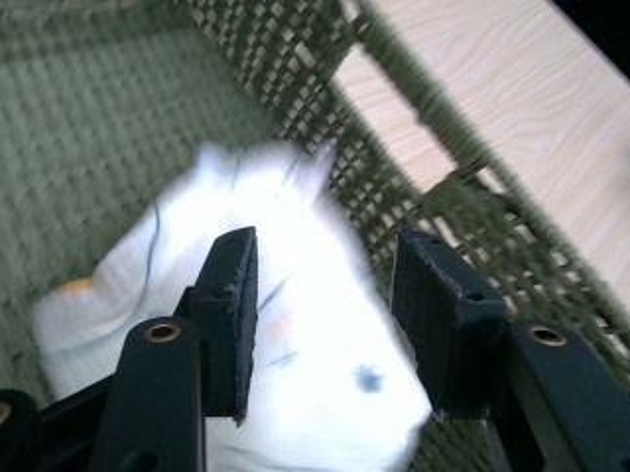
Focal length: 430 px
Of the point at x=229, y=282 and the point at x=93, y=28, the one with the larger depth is the point at x=93, y=28.
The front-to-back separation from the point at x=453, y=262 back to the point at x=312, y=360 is 0.12 metres.
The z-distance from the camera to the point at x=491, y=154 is 0.19 metres.
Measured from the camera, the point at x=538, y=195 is 0.39 metres away.
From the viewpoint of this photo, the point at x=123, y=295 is 0.20 metres away.
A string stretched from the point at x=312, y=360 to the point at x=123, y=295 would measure 0.10 metres.
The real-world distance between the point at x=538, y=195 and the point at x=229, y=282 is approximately 0.38 metres.
